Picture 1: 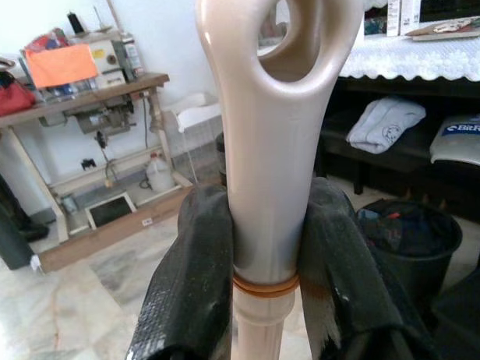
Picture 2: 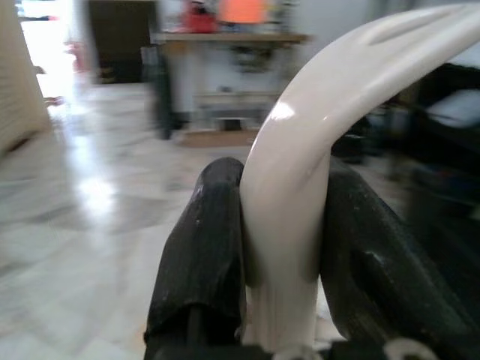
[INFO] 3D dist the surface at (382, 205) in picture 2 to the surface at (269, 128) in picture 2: 2.9 cm
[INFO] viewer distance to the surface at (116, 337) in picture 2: 85.5 cm
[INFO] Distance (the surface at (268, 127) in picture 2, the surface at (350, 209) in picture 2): 2.4 cm
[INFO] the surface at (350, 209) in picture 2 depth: 6.2 cm
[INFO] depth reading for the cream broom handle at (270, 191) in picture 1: 7.2 cm
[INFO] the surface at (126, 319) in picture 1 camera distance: 112.9 cm
